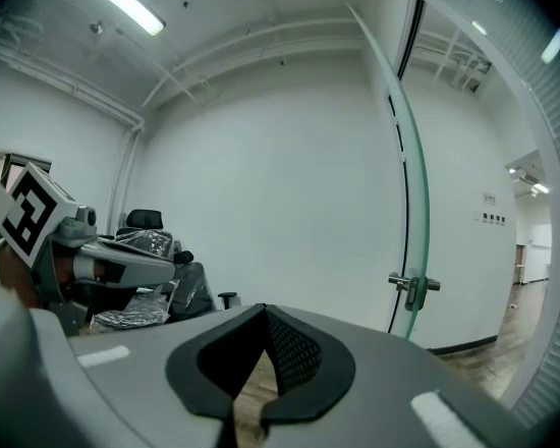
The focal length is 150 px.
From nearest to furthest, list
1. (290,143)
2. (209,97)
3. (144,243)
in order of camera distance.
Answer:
(144,243) → (290,143) → (209,97)

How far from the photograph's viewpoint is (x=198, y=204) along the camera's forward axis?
1514mm

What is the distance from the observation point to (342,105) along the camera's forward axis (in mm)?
1222

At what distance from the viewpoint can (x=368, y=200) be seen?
3.462ft

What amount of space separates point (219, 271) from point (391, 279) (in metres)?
1.38

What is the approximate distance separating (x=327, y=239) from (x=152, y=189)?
2.33 m

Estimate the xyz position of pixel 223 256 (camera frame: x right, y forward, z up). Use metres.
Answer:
(-0.531, 1.369, -0.301)

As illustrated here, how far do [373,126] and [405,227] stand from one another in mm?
886

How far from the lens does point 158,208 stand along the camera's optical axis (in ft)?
5.55

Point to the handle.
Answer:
[412,285]

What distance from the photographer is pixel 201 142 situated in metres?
1.62

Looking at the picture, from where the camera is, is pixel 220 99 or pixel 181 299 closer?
pixel 181 299

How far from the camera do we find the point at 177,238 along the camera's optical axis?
61.00 inches

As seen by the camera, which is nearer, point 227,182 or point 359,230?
point 359,230

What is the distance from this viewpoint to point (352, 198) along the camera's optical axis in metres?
1.09

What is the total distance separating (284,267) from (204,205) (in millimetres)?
1033

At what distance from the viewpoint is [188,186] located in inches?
62.09

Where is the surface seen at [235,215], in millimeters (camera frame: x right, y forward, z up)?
(-405, 1372, 82)
